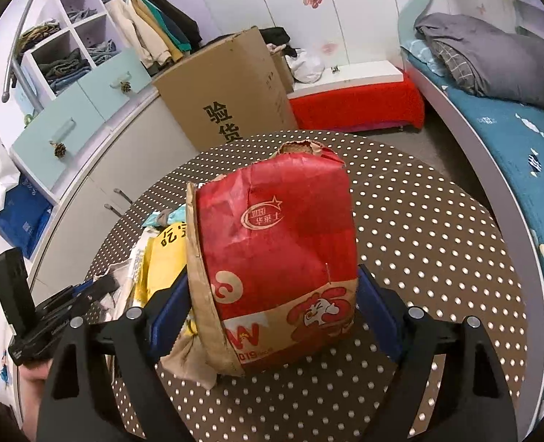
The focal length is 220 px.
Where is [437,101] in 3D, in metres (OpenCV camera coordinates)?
(0.802, -0.563, 0.743)

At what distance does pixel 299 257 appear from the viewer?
0.295ft

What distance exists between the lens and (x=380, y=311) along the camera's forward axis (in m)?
0.08

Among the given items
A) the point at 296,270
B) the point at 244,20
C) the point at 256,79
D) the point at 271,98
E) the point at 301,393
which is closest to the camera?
the point at 296,270

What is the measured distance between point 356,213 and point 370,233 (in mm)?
23

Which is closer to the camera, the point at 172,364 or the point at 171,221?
the point at 172,364

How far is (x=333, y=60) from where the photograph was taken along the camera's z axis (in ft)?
3.73

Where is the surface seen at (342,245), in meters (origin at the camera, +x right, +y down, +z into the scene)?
(0.030, 0.010, 0.091)

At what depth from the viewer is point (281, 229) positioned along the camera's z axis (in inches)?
3.55

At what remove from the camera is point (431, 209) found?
0.15m

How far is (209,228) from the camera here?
95 millimetres

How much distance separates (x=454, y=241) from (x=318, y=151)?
5.27 inches

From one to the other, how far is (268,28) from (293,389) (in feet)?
4.83

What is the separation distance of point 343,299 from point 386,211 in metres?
0.11

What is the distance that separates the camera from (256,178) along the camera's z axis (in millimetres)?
92

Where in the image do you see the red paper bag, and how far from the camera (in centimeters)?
[278, 261], 8.9 centimeters

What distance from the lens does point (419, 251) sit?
0.14 meters

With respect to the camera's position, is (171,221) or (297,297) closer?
(297,297)
